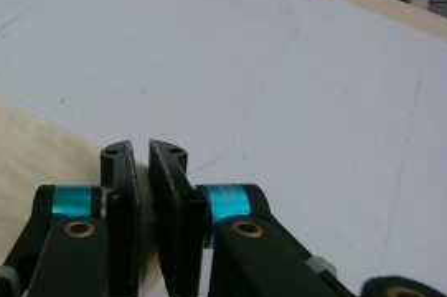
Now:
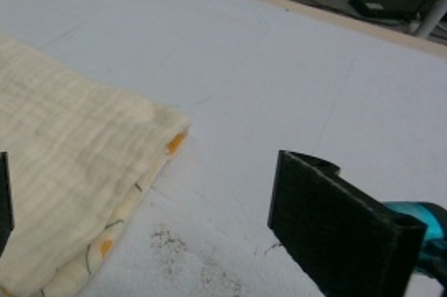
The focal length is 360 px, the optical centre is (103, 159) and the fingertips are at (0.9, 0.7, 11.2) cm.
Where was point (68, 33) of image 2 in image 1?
[0, 31]
